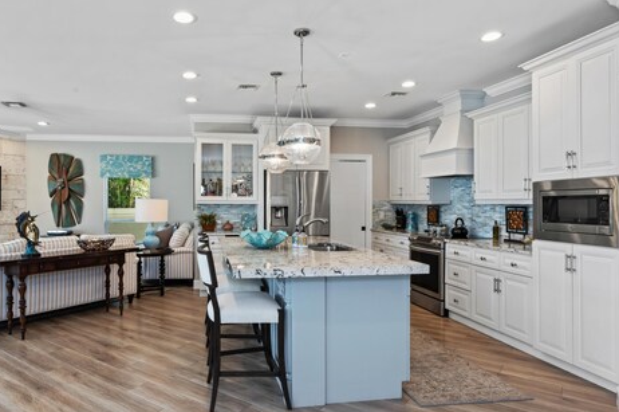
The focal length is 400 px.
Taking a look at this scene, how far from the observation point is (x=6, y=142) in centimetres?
679

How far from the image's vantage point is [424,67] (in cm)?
405

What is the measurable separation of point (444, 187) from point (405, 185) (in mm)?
593

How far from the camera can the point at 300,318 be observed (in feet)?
7.99

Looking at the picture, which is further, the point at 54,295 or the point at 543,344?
the point at 54,295

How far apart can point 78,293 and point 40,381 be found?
6.22 ft

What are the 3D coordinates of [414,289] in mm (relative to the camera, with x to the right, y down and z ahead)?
(1281, 1042, 5126)

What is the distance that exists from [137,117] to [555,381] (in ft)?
19.1

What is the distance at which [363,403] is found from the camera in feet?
8.31

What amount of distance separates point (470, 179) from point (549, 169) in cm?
177

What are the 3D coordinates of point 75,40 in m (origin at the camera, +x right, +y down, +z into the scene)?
(-1.88, -1.33, 3.04)

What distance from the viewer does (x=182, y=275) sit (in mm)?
6056

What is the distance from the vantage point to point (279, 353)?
8.03ft

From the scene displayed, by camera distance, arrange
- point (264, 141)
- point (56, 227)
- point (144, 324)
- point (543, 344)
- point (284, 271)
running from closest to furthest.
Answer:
point (284, 271) → point (543, 344) → point (144, 324) → point (264, 141) → point (56, 227)

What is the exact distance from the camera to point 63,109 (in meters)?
5.23

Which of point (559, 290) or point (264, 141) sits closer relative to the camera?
point (559, 290)

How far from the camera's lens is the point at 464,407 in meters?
2.55

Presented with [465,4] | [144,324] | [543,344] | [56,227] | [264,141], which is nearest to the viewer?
[465,4]

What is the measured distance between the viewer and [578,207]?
314 centimetres

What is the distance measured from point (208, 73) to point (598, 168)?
3.30 meters

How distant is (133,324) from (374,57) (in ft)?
11.6

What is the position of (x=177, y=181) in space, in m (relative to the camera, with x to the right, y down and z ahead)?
(-2.67, -0.48, 7.75)

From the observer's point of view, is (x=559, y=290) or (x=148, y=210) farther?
(x=148, y=210)
